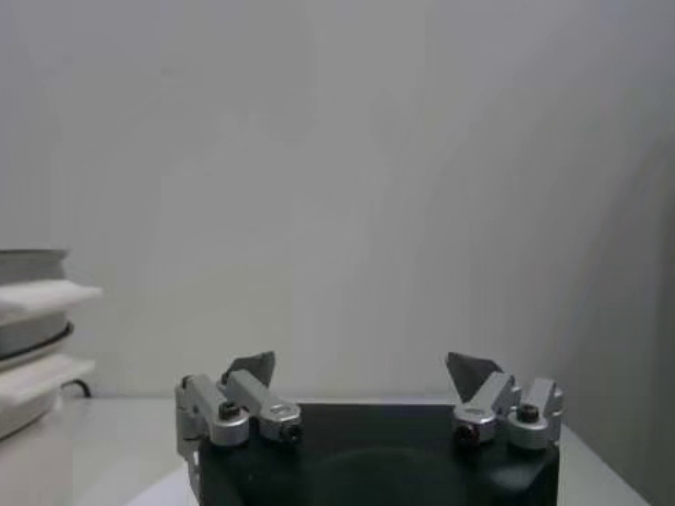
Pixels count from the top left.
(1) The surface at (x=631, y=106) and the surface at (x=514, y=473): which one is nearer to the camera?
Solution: the surface at (x=514, y=473)
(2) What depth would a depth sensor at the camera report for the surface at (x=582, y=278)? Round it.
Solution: roughly 64 cm
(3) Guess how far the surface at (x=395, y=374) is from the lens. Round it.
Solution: roughly 65 cm
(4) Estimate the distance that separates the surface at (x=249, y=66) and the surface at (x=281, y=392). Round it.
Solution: roughly 46 cm
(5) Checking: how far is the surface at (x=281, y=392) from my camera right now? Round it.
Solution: roughly 65 cm
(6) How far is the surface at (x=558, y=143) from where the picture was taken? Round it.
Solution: roughly 63 cm
